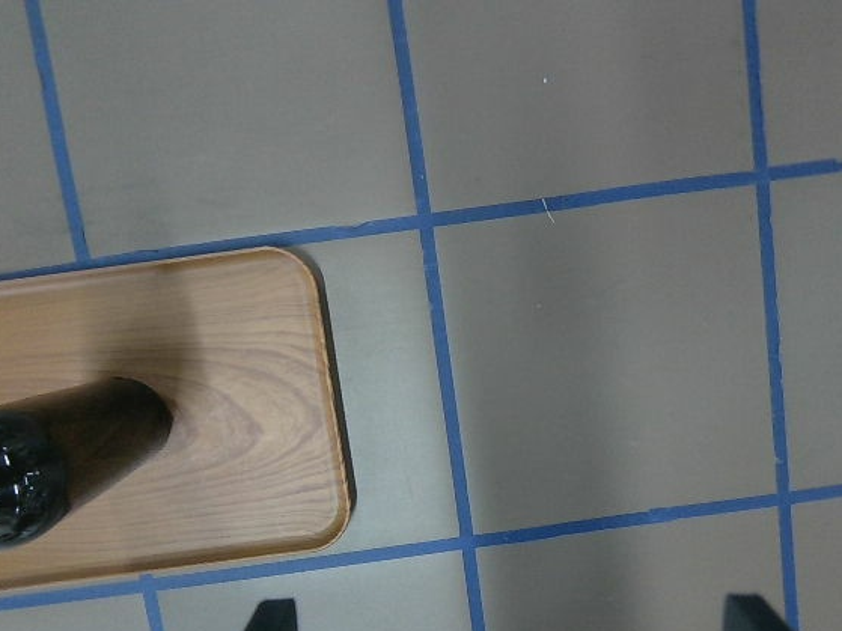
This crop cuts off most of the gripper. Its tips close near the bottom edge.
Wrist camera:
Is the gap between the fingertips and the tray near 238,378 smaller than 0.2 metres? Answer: no
